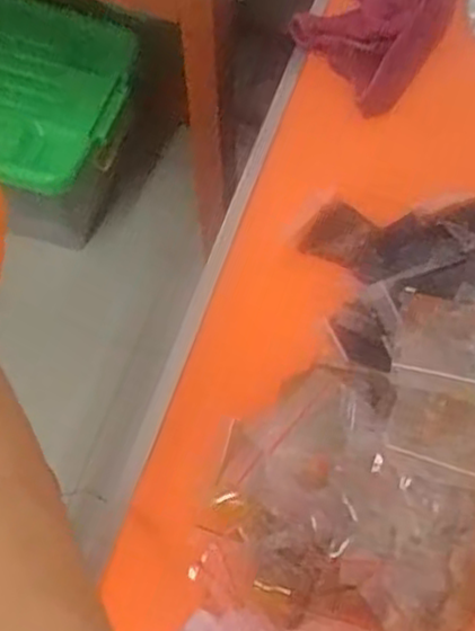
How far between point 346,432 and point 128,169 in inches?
38.70

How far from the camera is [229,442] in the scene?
0.593 meters

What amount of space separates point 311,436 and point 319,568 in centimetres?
8.3

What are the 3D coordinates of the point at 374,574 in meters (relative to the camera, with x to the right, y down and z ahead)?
(0.087, 0.164, 0.536)

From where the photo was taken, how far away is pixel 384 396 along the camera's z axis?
0.557 metres

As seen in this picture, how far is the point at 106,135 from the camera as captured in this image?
1377 millimetres

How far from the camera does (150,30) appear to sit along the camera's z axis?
128.6 cm

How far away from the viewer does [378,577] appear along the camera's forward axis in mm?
536

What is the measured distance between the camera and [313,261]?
26.37 inches

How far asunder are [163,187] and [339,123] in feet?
2.020

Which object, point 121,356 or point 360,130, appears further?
point 121,356

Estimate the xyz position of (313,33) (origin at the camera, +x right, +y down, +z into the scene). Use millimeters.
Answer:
(68, -256, 732)

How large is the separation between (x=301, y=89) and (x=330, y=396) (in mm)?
375

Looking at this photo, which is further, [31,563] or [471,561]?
[471,561]

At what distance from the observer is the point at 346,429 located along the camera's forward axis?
1.817 ft

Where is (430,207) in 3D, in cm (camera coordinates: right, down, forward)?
(16.2, -9.0, 68.2)

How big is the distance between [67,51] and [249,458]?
100.3 cm

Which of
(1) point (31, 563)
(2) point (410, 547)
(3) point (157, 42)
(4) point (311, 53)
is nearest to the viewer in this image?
(1) point (31, 563)

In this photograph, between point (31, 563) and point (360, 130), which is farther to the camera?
point (360, 130)

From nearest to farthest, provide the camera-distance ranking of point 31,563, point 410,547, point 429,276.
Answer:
point 31,563 → point 410,547 → point 429,276

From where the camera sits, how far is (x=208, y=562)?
1.836 feet

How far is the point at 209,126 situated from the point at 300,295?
327 millimetres

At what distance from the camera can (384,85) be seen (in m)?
0.793
